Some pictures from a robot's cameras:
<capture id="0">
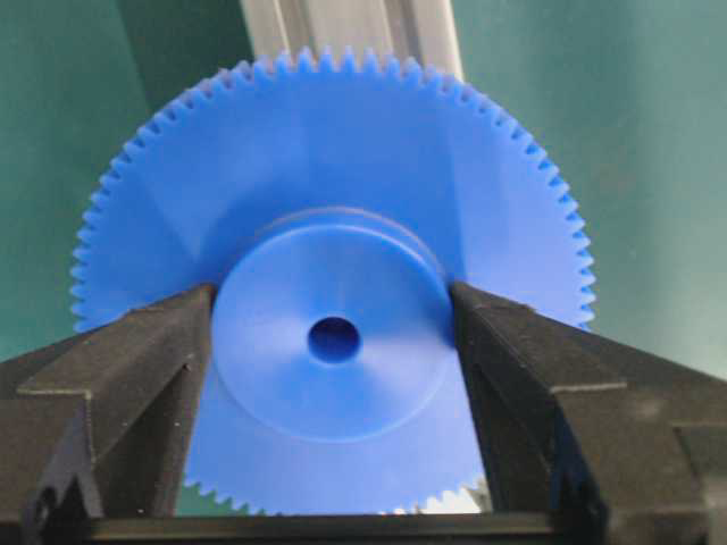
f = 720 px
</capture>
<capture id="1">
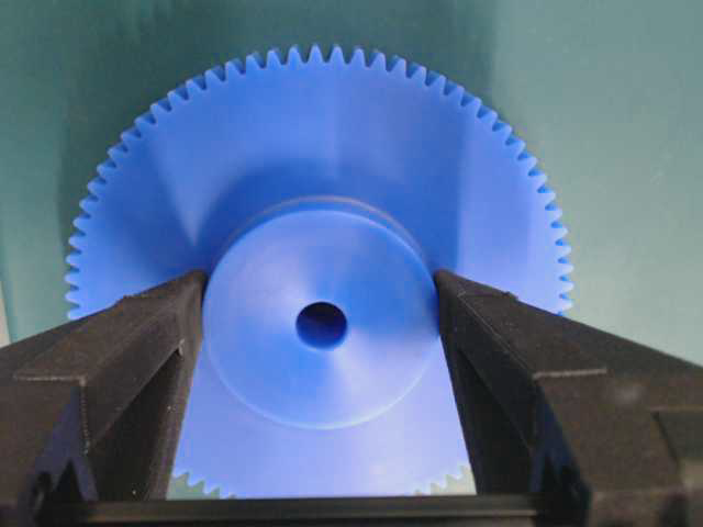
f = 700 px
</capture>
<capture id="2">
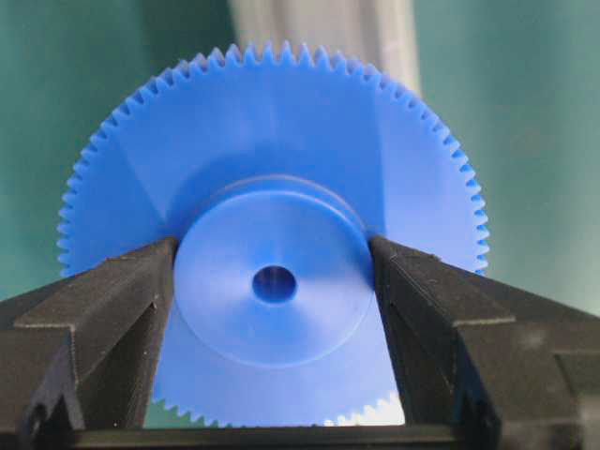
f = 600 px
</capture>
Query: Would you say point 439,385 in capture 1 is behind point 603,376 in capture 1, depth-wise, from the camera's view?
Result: yes
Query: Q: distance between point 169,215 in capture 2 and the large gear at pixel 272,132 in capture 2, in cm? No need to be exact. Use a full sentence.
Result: distance from point 169,215 in capture 2 to the large gear at pixel 272,132 in capture 2 is roughly 4 cm
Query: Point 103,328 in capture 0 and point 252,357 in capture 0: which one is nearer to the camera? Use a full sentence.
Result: Measured from the camera, the closer of point 103,328 in capture 0 and point 252,357 in capture 0 is point 103,328 in capture 0.
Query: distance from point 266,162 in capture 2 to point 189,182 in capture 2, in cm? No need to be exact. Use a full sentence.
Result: The direct distance between point 266,162 in capture 2 and point 189,182 in capture 2 works out to 2 cm.
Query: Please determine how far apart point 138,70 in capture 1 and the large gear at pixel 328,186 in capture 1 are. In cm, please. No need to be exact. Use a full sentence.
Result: Between point 138,70 in capture 1 and the large gear at pixel 328,186 in capture 1, the distance is 5 cm.
